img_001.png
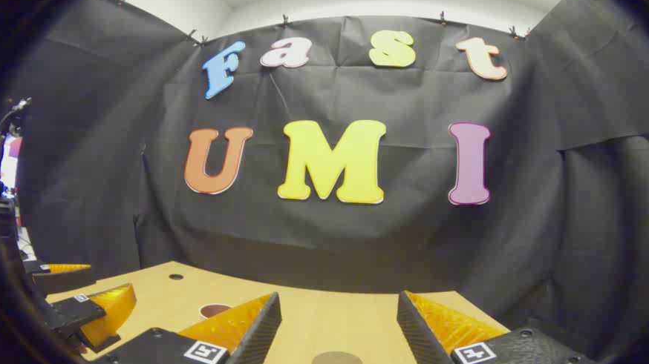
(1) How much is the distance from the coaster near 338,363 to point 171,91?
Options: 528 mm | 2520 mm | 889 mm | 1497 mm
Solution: 1497 mm
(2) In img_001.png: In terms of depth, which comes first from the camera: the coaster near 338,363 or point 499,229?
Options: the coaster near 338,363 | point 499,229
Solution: the coaster near 338,363
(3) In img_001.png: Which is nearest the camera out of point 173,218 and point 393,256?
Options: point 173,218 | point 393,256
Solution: point 393,256
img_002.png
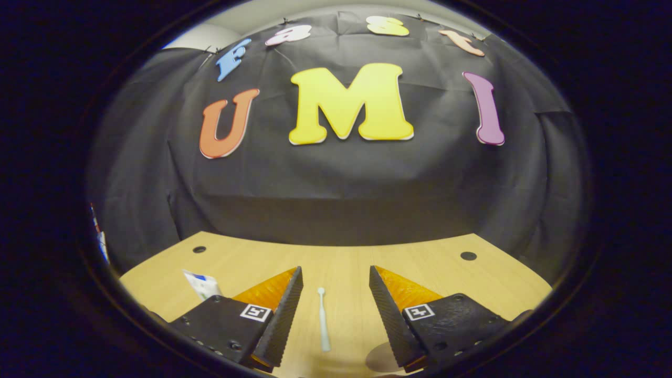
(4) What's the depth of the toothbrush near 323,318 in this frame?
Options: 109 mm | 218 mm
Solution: 218 mm
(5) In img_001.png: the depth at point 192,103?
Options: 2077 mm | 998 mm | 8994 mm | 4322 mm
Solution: 998 mm
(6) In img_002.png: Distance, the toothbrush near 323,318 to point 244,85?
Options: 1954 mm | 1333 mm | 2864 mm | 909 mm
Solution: 909 mm
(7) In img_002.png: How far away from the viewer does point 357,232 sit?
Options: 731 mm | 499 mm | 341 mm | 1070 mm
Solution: 499 mm
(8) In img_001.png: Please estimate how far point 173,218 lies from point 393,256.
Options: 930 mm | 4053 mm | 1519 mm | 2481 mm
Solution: 930 mm
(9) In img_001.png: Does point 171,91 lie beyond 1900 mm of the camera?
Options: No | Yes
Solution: No
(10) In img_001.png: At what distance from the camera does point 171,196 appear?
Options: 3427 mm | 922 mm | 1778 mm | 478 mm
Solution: 922 mm
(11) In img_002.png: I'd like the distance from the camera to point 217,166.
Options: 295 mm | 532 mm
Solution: 532 mm
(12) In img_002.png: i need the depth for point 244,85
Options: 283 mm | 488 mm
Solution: 488 mm
